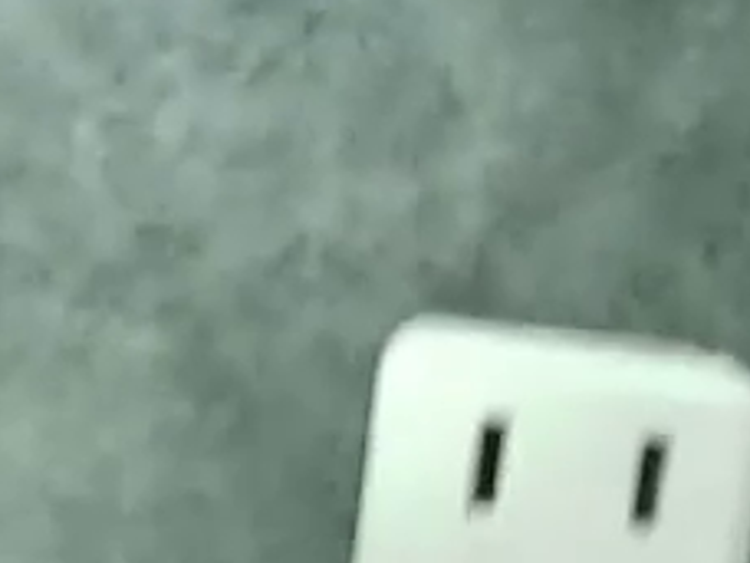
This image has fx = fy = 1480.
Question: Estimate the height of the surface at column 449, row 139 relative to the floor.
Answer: 0.0 cm.

